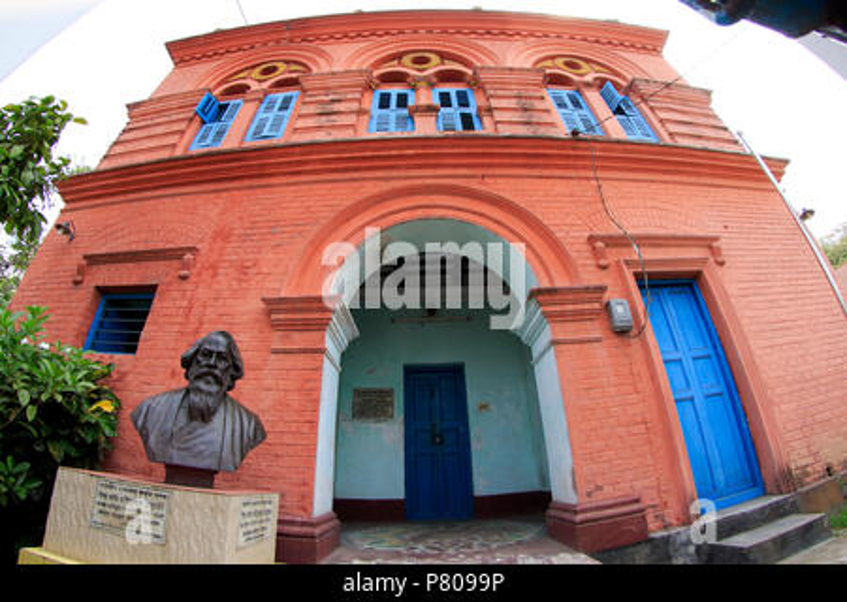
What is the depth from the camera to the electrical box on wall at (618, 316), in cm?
368.6
